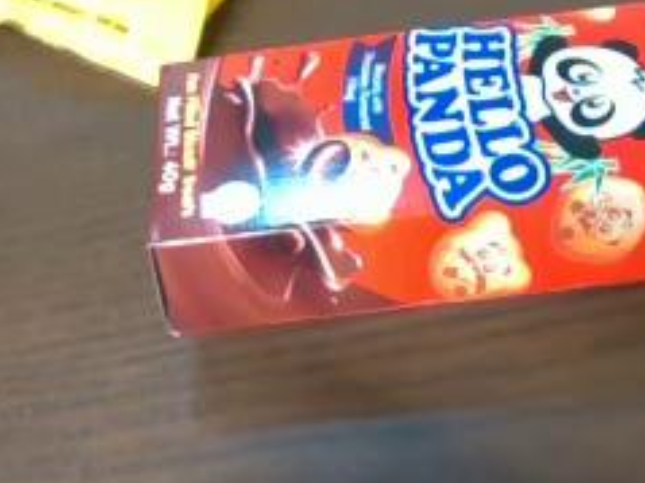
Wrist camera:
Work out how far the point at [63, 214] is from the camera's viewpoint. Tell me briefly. The camera sees the point at [63, 214] at a depth of 25.3 cm.
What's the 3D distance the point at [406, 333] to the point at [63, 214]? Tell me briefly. The estimated distance from the point at [63, 214] to the point at [406, 333] is 10.6 cm.
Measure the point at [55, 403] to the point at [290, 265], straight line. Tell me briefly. distance from the point at [55, 403] to the point at [290, 265] is roughly 7.5 cm
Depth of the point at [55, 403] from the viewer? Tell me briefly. The z-distance from the camera to the point at [55, 403] is 21.9 cm.
